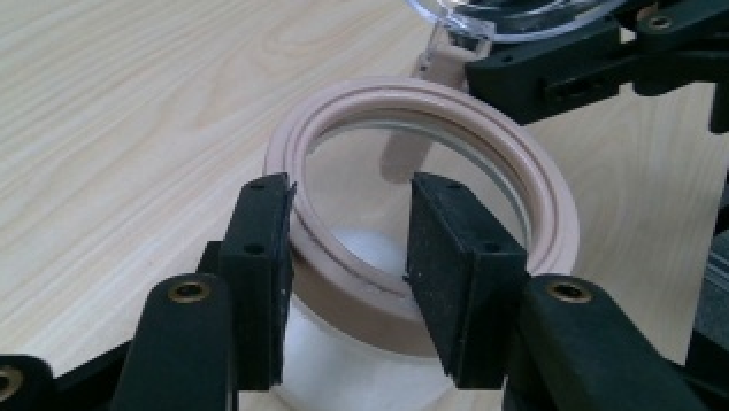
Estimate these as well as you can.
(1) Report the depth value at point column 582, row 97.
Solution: I'd estimate 15.0 centimetres.
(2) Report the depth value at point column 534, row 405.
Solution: About 7.4 centimetres.
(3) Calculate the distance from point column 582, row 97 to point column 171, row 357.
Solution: ~13.5 centimetres
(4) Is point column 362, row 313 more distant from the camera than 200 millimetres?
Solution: no
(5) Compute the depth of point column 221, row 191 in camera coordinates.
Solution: Approximately 22.4 centimetres.
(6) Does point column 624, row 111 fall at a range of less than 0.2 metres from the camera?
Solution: no
